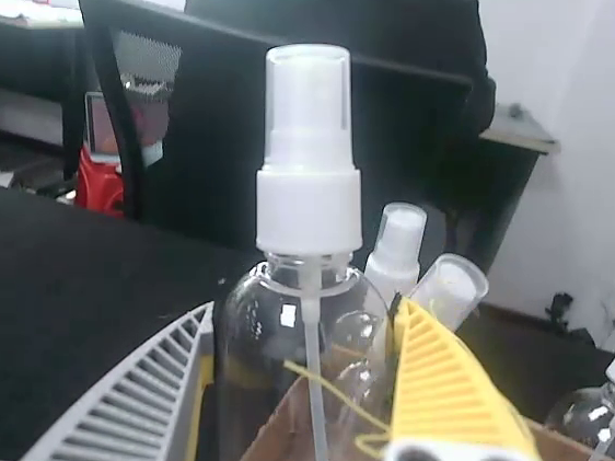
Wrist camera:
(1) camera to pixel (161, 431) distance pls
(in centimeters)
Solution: Around 8.6cm.
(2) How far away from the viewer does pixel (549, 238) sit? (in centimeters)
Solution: Maybe 163.7cm.
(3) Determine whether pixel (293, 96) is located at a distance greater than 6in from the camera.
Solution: Nope
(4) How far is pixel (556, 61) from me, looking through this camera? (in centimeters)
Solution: Approximately 152.0cm.
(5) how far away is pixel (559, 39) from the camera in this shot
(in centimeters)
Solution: 150.2cm.
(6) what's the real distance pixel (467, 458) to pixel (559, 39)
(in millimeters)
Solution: Around 1704mm.
